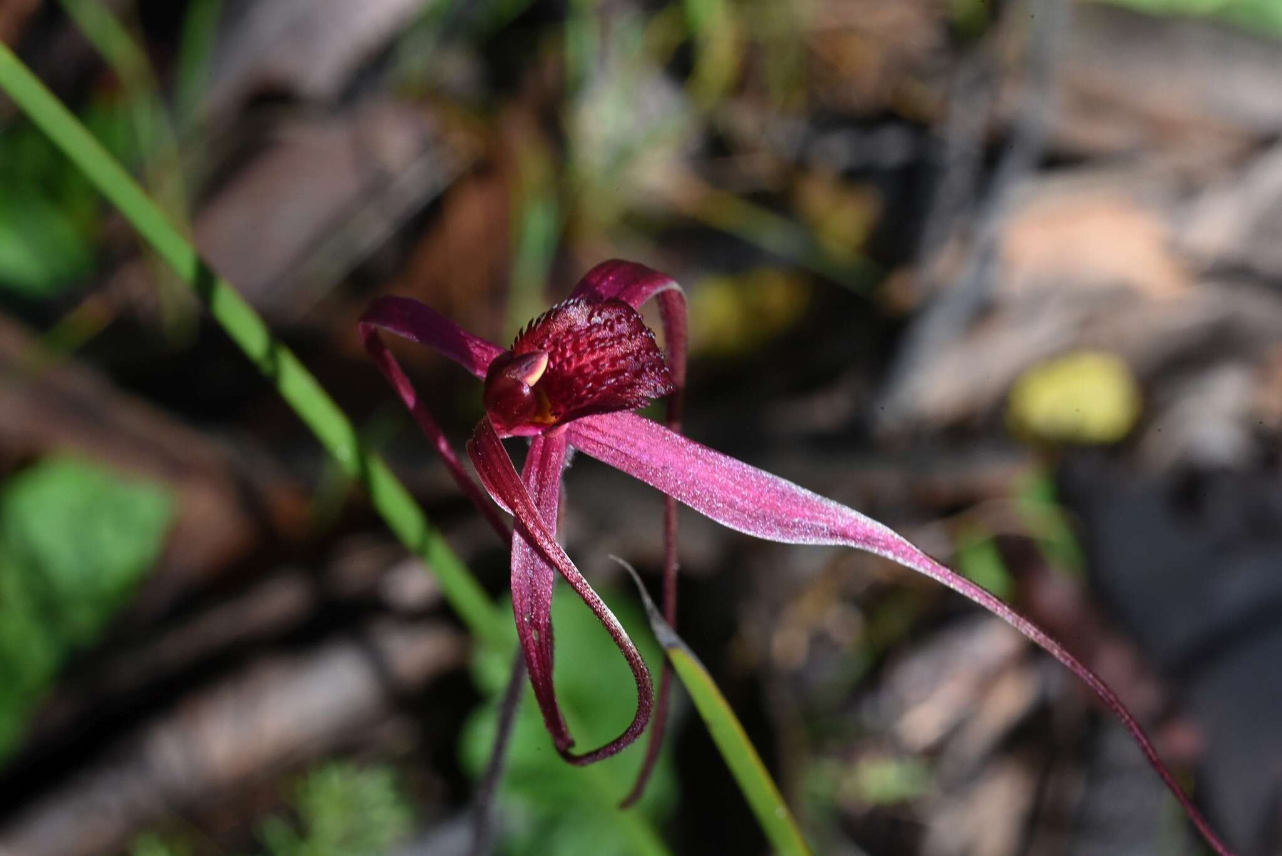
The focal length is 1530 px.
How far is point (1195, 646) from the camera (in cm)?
16.5
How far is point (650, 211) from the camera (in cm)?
18.8
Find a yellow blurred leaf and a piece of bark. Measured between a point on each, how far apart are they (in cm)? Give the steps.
Yellow blurred leaf: pixel (1076, 399), depth ≈ 18.2 cm
Piece of bark: pixel (315, 204), depth ≈ 17.5 cm
Difference in the image plane ≈ 9.2 cm
Depth difference = 18.2 − 17.5 = 0.7 cm
Straight-line distance = √(difference in the image plane² + depth difference²) = √(9.2² + 0.7²) = 9.2 cm
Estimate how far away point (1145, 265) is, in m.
0.187
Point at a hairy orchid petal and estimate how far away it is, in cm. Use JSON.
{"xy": [675, 348], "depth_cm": 10.1}
